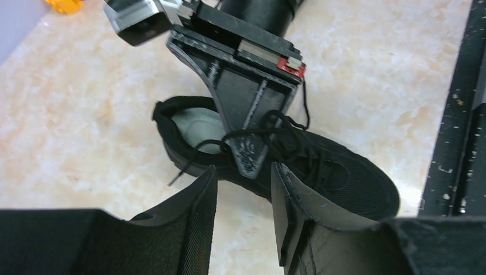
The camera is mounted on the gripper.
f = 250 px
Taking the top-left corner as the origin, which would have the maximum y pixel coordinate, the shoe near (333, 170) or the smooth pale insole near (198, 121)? The shoe
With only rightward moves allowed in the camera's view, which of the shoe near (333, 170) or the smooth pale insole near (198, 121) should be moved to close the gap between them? The smooth pale insole
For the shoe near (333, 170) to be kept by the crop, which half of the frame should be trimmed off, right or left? Left
